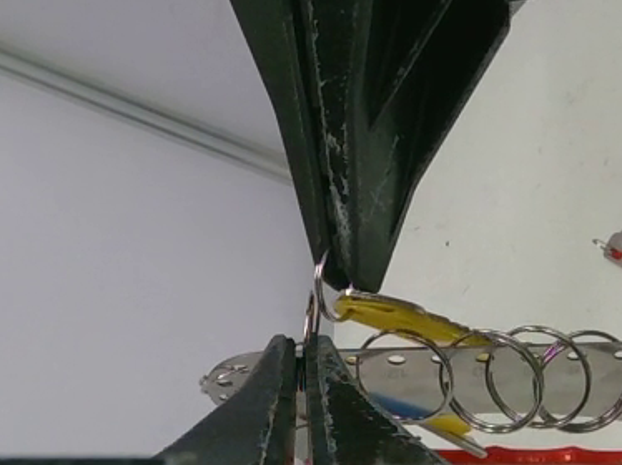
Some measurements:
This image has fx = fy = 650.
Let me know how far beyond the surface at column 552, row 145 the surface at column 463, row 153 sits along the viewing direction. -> 14.3 centimetres.
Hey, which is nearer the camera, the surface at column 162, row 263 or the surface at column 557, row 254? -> The surface at column 557, row 254.
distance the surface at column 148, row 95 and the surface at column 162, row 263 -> 24.8 centimetres.
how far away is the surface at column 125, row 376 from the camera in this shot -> 75.2 centimetres.
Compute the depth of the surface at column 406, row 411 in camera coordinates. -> 15.6 centimetres.
